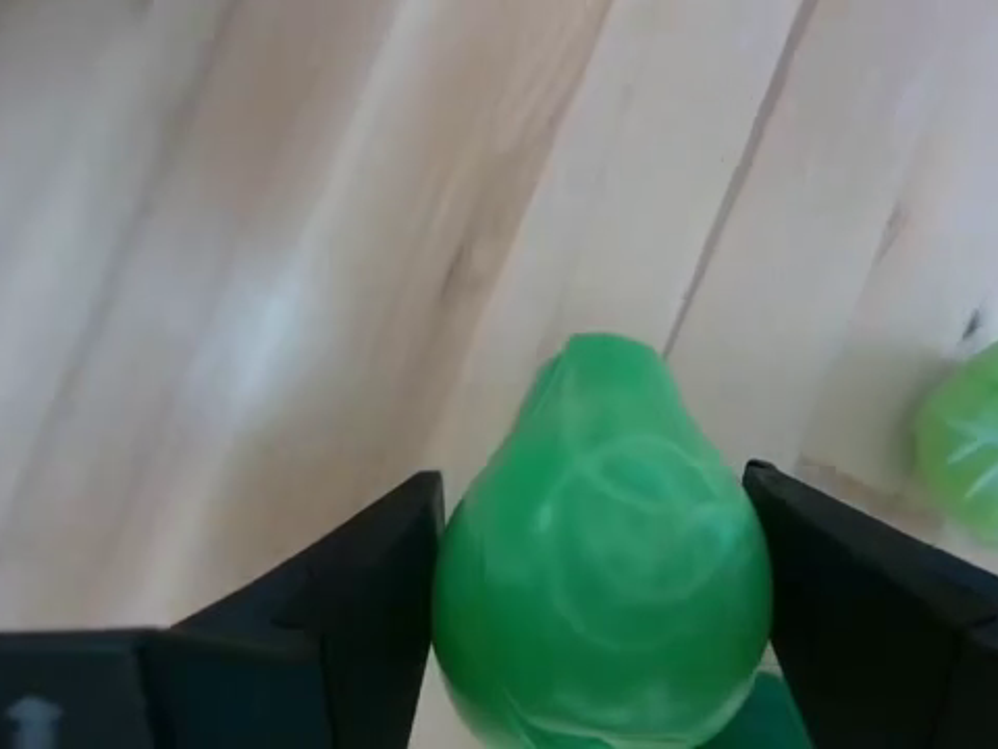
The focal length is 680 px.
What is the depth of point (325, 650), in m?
0.060
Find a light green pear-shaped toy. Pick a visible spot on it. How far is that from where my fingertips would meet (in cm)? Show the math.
Where the fingertips would meet: pixel (588, 500), depth ≈ 11.0 cm
Light green pear-shaped toy: pixel (597, 554), depth ≈ 7.2 cm
Ahead = object depth - fingertip depth = 7.2 - 11.0 = -3.8 cm
Right of the fingertips ≈ -0.2 cm
Down from the fingertips ≈ -0.1 cm
Total distance = sqrt(ahead^2 + right^2 + down^2) = sqrt((-3.8)^2 + (-0.2)^2 + (-0.1)^2) = 3.8 cm
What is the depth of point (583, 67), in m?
0.160
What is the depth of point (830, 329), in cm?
17.2
